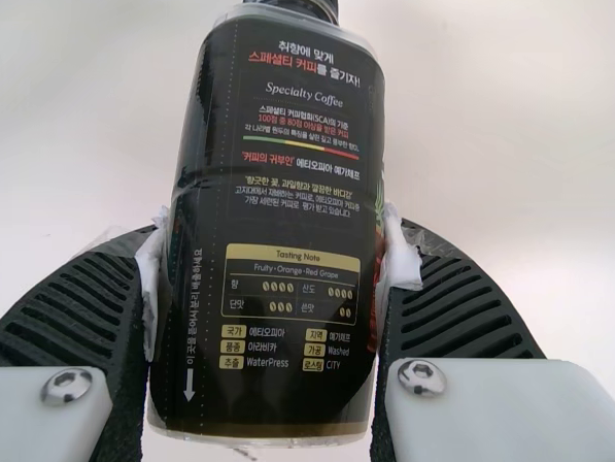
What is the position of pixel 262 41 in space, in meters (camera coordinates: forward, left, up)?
(0.099, 0.011, 0.046)

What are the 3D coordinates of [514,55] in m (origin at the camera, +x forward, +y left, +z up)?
(0.225, -0.115, 0.097)

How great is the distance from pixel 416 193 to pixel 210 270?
159mm

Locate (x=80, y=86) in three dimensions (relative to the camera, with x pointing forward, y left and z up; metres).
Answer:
(0.289, 0.165, 0.105)

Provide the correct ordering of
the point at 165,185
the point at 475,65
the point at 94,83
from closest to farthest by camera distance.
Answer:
the point at 475,65 < the point at 165,185 < the point at 94,83

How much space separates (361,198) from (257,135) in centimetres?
2.9

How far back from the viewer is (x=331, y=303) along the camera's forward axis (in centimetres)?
9.1

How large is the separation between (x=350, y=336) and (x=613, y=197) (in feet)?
0.600

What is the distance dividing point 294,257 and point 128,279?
0.124 feet

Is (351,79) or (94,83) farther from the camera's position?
(94,83)

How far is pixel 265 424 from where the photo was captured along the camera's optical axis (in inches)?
3.31

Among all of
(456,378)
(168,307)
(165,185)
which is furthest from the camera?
(165,185)

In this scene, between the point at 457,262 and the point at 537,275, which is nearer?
the point at 457,262

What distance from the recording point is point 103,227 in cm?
26.2

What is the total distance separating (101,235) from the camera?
25.7 cm

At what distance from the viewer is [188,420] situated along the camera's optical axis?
84 millimetres

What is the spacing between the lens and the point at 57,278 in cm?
8.5

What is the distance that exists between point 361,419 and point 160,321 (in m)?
0.052

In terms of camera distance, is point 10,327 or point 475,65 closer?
point 10,327

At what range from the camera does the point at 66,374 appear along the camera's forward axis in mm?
63

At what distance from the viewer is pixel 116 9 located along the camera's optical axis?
295 millimetres

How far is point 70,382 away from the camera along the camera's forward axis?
0.206ft

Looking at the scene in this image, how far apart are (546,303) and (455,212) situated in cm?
6.2
